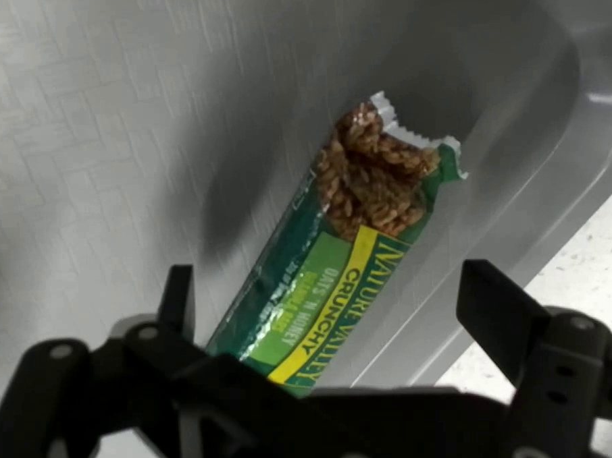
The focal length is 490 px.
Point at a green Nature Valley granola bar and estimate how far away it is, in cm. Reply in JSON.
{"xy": [354, 219], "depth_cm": 15.4}
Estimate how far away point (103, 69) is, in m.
0.144
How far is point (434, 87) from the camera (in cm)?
16.5
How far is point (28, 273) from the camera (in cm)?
17.2
